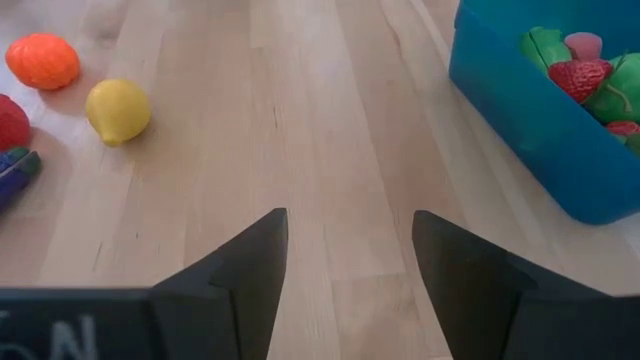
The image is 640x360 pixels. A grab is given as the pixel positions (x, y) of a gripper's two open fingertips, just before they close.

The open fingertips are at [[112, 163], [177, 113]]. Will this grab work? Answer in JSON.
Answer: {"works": false, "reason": "slips"}

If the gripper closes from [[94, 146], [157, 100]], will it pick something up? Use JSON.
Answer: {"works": true}

